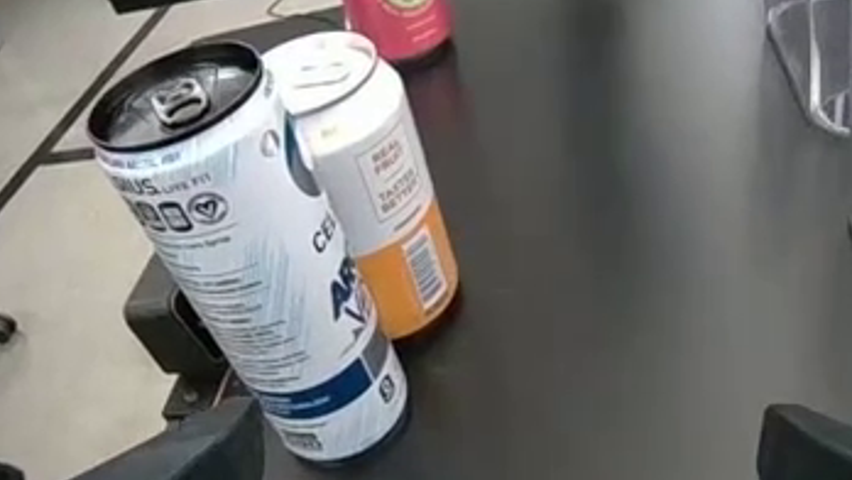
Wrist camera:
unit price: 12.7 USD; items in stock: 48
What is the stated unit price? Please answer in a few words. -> 12.7 USD
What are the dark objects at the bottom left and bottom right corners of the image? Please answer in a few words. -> The tips of a gripper
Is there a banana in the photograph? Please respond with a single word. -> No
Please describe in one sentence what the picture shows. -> Two tall beverage cans stand side by side on a dark surface, with part of a pinkish-red object behind them and black gripper tips at the lower edges.
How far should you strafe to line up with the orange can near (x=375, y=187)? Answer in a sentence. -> I need to move sideways to line up with the orange can near (x=375, y=187), and the move is 35 millimeters left.
